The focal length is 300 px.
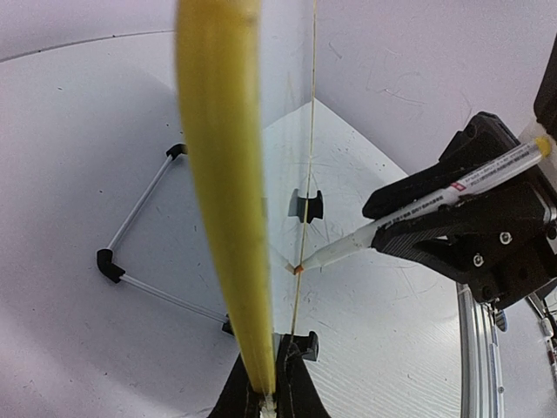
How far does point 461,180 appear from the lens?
0.107 meters

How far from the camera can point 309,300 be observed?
263 millimetres

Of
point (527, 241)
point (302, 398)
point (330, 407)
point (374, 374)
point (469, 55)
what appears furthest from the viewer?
point (469, 55)

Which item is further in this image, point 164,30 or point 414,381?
point 164,30

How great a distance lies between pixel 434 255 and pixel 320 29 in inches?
24.90

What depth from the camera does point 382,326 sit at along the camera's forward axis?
0.934 ft

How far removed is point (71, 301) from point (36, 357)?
0.047 m

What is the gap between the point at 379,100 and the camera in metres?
0.616

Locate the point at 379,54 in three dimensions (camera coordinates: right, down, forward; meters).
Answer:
(0.239, -0.329, 0.570)

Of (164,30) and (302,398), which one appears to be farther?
(164,30)

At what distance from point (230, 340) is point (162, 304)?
0.056 metres

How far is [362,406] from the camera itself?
20.9 cm

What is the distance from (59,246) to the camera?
0.177 m

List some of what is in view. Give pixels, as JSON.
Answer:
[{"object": "wire stand", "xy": [108, 265]}]

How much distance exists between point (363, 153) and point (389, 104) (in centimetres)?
15.4

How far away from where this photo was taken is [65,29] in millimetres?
327

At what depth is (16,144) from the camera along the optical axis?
0.201 meters

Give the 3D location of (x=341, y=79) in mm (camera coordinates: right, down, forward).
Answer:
(162, -284, 628)
